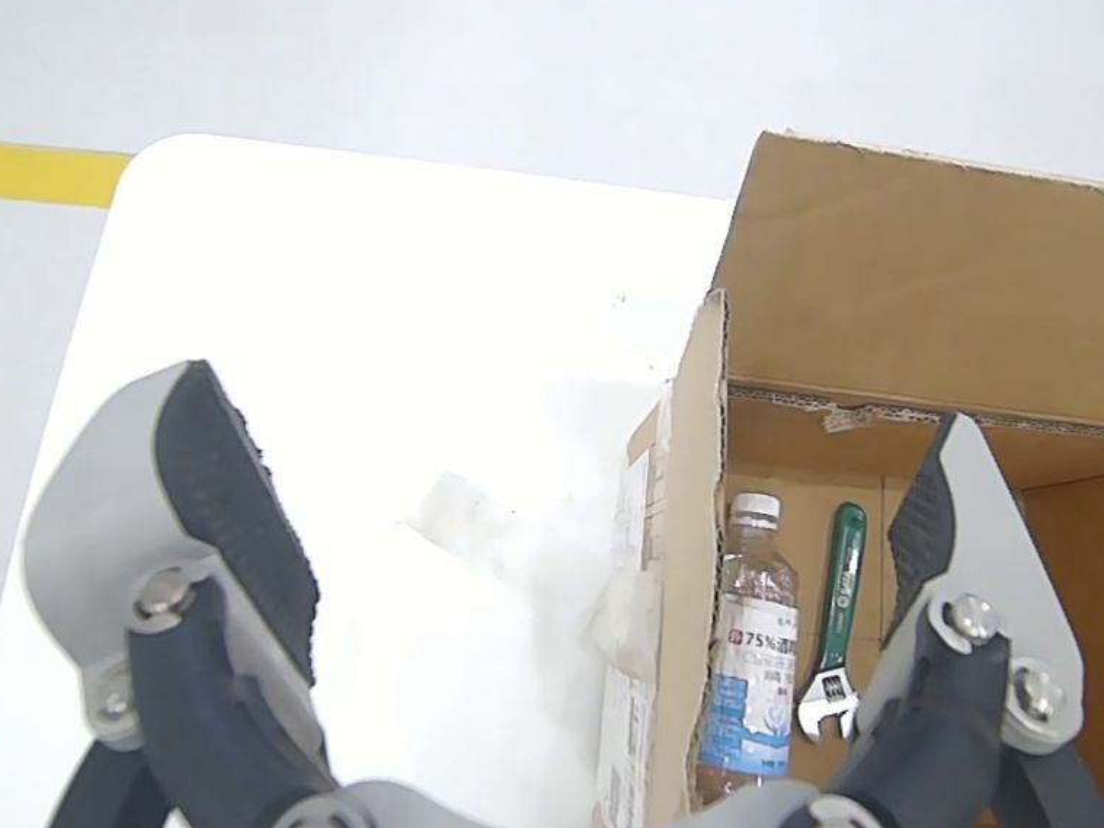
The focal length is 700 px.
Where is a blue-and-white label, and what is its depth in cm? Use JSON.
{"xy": [755, 654], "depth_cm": 39.2}
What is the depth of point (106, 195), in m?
1.107
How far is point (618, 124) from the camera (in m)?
1.253
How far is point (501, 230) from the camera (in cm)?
51.1
